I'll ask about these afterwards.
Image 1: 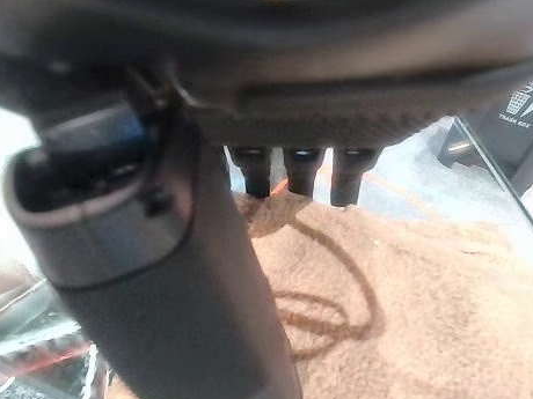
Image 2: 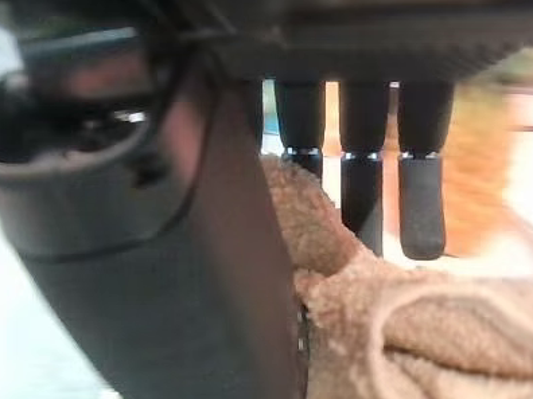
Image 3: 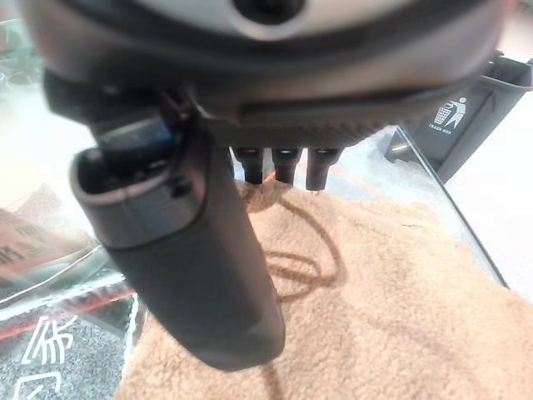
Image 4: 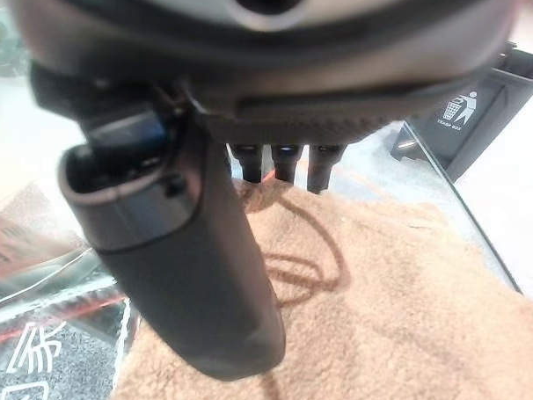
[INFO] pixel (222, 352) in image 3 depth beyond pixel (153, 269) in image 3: 3.0 cm
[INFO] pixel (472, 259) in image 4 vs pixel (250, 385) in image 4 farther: pixel (472, 259) in image 4
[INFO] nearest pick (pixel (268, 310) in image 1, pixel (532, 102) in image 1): pixel (268, 310) in image 1
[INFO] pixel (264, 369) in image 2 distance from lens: 8.4 cm
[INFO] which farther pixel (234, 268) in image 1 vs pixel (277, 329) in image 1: pixel (277, 329) in image 1
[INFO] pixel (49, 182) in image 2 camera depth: 5.4 cm
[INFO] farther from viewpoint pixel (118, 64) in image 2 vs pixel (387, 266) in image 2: pixel (387, 266) in image 2
